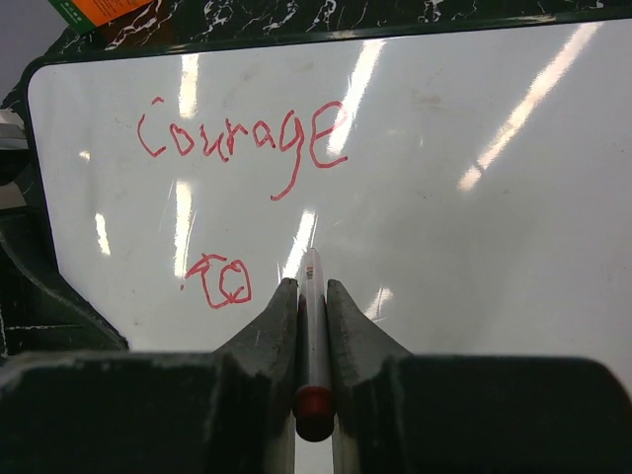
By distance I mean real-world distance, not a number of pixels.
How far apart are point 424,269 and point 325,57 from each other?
12.3 cm

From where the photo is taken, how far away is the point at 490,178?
0.627 feet

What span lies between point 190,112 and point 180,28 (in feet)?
1.323

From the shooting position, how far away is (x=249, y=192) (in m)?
0.227

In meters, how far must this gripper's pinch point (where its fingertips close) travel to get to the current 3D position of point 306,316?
0.036

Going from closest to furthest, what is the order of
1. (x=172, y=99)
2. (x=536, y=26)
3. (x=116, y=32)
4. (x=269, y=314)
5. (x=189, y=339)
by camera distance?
1. (x=269, y=314)
2. (x=536, y=26)
3. (x=172, y=99)
4. (x=189, y=339)
5. (x=116, y=32)

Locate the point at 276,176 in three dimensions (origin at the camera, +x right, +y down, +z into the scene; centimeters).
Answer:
(-2.4, -3.7, 22.0)

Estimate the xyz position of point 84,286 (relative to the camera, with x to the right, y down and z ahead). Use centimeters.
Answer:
(-16.7, 3.2, 27.2)

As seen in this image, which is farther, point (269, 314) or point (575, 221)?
point (575, 221)

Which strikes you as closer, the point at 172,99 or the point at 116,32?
the point at 172,99

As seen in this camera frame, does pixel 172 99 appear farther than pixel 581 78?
Yes

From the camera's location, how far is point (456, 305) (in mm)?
200

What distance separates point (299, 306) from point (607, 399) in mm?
96

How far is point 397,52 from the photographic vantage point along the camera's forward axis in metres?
0.194

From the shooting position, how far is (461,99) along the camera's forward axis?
0.619 feet

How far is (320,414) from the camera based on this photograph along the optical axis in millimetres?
77

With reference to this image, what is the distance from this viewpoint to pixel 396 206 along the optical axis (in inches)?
8.04

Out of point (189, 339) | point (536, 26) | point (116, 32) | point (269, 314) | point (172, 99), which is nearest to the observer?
point (269, 314)

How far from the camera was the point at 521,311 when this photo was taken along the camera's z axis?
0.194 metres

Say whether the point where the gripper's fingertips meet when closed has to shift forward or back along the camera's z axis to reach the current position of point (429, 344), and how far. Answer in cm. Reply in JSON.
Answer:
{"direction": "forward", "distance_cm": 5.9}

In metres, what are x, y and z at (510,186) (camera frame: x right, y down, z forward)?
(0.094, -0.027, 0.190)

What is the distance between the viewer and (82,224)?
0.262 meters

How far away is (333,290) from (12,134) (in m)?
0.254

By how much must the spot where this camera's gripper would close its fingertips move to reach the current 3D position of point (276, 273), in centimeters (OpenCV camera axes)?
(-2.4, 0.0, 8.3)

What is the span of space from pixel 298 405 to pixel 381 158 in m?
0.150

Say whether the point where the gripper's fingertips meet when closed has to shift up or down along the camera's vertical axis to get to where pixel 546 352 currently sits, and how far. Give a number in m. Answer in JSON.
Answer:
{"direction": "down", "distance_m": 0.037}

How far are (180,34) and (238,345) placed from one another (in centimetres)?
57.7
